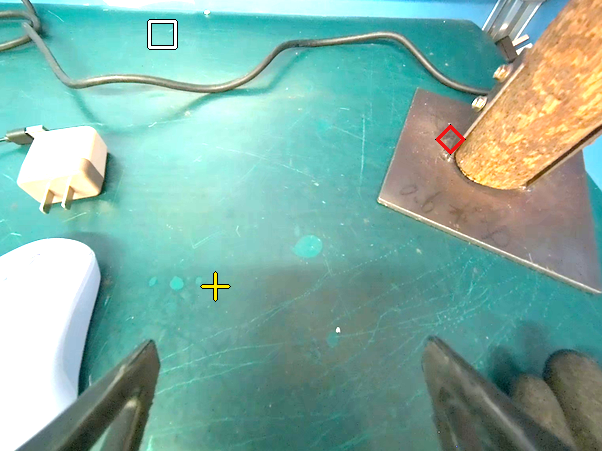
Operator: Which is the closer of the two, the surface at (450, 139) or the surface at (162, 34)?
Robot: The surface at (450, 139).
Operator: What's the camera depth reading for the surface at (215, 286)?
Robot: 16.9 centimetres.
